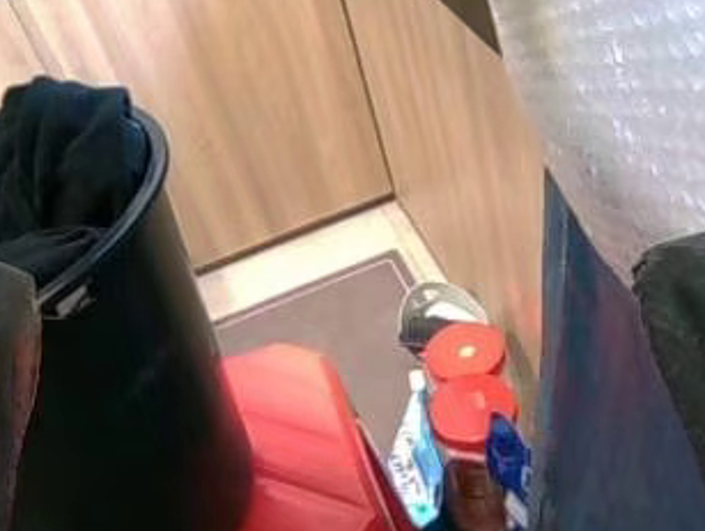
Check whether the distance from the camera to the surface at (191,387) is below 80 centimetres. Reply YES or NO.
YES
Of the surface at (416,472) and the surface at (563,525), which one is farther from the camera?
surface at (416,472)
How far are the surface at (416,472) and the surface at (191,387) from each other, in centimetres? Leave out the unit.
64
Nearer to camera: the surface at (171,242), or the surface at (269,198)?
surface at (171,242)
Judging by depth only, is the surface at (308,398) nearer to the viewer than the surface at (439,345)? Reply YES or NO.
YES
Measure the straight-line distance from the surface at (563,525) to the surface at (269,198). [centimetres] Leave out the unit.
111
